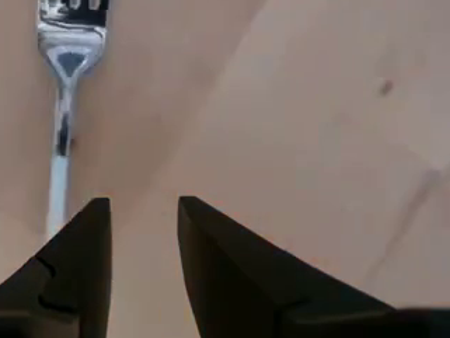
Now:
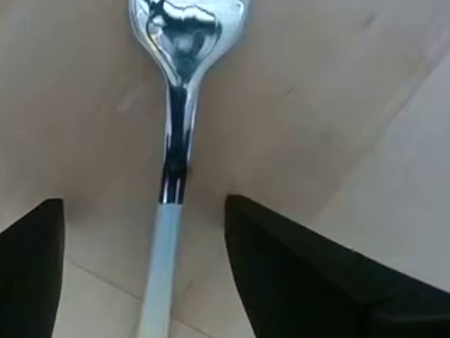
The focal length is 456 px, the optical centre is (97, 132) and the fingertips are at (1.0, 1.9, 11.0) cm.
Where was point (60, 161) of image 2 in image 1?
out of view
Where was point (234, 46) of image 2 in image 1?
[99, 61]
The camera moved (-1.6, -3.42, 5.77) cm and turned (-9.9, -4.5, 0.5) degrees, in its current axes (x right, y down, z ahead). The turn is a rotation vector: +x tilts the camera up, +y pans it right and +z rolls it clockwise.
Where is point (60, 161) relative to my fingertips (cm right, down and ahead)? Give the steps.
Same point in image 1: out of view, so can't triangulate
Depth ~ 10.9 cm
Right of the camera = (x - centre x) * depth / focal length = (60 - 97) * 10.9 / 456 = -0.9 cm
Down from the camera = (y - centre y) * depth / focal length = (161 - 132) * 10.9 / 456 = 0.7 cm
Offset = (right, down, depth) - fingertips = (-0.9, 0.7, 10.9) - (1.0, 1.9, 11.0) = (-1.9, -1.2, -0.1) cm
Would the fingertips close on that exact spot? maybe
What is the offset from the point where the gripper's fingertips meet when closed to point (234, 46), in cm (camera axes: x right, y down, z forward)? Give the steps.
Same point in image 1: (99, 61)
Lens distortion: small
With the camera's turn undone = (99, 61) rotated by (9.9, 4.5, -0.5) degrees = (135, -23)
Shift in x = 135 - 234 = -99 px
Pixels from centre = 135 - 97 = 38 px
Depth = (focal length * move right - pixels from centre * move ahead) / shift = (456 * (-1.6) - 38 * 5.77) / (-99) = (-729.6 - 219.26) / (-99) = -948.86 / (-99) = 9.6 cm
Right of the camera = (x - centre x) * depth / focal length = (234 - 97) * 9.6 / 456 = 2.9 cm
Down from the camera = (y - centre y) * depth / focal length = (46 - 132) * 9.6 / 456 = -1.8 cm
Offset = (right, down, depth) - fingertips = (2.9, -1.8, 9.6) - (1.0, 1.9, 11.0) = (1.9, -3.7, -1.4) cm
Would the fingertips close on that exact spot? no
